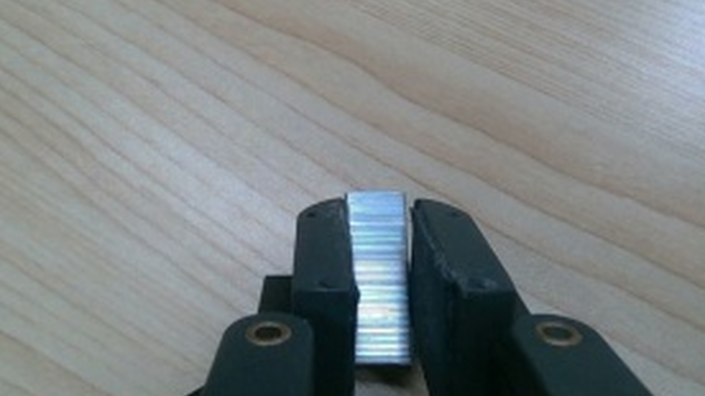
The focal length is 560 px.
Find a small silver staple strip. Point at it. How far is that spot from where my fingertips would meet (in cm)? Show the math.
Where the fingertips would meet: at (380, 251), depth ≈ 11.2 cm
Small silver staple strip: at (376, 208), depth ≈ 9.6 cm
Ahead = object depth - fingertip depth = 9.6 - 11.2 = -1.6 cm
Right of the fingertips ≈ -0.2 cm
Down from the fingertips ≈ -0.8 cm
Straight-line distance = sqrt(ahead^2 + right^2 + down^2) = sqrt((-1.6)^2 + (-0.2)^2 + (-0.8)^2) = 1.8 cm
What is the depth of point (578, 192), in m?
0.12
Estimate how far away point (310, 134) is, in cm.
13.3
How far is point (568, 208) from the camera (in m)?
0.12
